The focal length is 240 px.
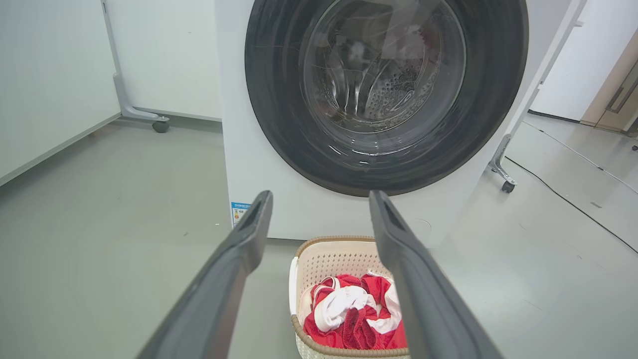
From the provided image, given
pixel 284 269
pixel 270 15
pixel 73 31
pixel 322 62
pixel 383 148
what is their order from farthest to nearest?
pixel 73 31 > pixel 284 269 > pixel 383 148 > pixel 322 62 > pixel 270 15

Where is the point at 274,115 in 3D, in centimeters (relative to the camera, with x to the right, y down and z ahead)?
(-9.1, -14.6, 46.6)

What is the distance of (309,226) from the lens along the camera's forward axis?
65.6cm

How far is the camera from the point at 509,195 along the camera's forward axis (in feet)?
3.933

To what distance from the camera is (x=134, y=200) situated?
29.80 inches

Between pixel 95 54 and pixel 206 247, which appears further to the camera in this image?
pixel 95 54

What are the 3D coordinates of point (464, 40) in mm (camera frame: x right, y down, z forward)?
(251, -267, 416)

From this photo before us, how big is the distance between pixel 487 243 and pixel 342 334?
27.45 inches

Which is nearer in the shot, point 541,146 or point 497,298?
point 497,298

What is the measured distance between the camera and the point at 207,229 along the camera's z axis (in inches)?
28.32

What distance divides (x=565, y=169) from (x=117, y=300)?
2.371 meters

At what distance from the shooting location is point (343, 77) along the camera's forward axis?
487 mm

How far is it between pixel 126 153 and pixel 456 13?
118.1 cm

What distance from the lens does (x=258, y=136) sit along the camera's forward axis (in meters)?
0.507

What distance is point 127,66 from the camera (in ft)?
3.618

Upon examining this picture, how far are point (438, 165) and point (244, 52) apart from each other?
447 mm

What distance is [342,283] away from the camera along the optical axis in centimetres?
56.1

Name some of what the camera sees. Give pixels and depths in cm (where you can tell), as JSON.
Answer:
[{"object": "laundry basket", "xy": [326, 257], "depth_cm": 55.8}, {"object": "black cable", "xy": [563, 198]}]
